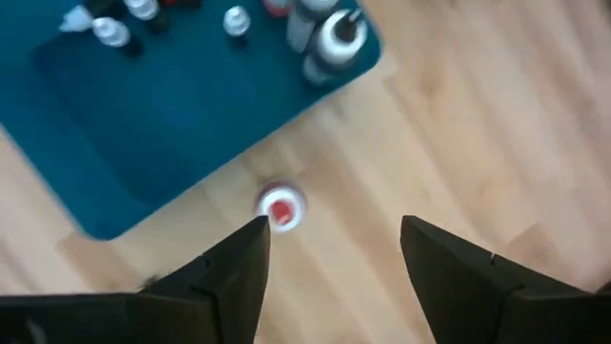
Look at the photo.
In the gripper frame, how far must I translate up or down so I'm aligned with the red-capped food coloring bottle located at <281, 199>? 0.067 m down.
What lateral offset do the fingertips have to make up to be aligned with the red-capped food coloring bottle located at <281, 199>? 0.034 m to the left.
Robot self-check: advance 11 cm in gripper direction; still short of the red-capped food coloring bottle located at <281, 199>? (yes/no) Yes.
